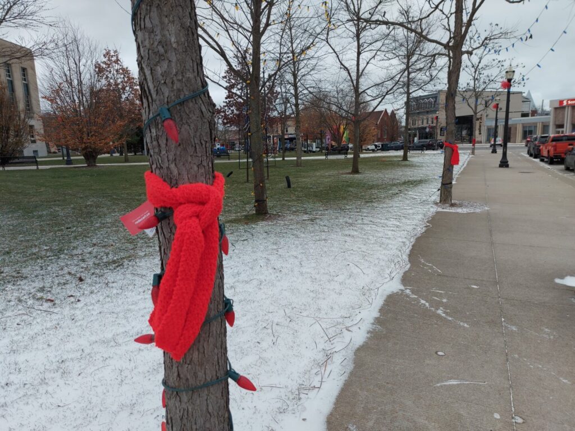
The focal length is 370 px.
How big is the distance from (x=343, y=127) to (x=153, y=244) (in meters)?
53.0

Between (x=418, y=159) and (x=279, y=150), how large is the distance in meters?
34.6

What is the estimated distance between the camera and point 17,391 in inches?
98.5

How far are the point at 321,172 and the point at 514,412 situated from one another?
16865 millimetres

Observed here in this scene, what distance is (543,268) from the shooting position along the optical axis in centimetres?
468

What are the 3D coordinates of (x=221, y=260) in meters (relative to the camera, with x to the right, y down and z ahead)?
(-0.31, 0.21, 1.72)

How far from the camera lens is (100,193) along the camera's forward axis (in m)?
12.4

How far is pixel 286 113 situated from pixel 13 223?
22.3 meters

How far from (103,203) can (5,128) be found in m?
21.6

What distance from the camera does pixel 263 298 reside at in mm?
3826

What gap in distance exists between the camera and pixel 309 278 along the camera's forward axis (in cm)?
436

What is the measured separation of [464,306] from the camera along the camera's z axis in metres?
3.68

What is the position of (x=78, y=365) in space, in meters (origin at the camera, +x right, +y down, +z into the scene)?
(-1.56, 1.11, 2.77)

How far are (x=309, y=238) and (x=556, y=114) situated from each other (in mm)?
64209

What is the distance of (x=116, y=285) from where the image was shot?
4250mm

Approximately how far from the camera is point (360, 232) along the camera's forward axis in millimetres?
6391

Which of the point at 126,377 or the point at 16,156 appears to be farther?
the point at 16,156

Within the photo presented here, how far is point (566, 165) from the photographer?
1756cm

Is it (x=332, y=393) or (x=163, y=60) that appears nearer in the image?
(x=163, y=60)

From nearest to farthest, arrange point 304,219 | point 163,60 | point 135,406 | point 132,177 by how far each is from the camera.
point 163,60 < point 135,406 < point 304,219 < point 132,177

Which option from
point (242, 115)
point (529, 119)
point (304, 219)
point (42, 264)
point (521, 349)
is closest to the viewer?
point (521, 349)

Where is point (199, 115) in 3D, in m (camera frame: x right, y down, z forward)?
(-0.35, -0.40, 1.48)

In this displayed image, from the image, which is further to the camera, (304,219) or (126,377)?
(304,219)
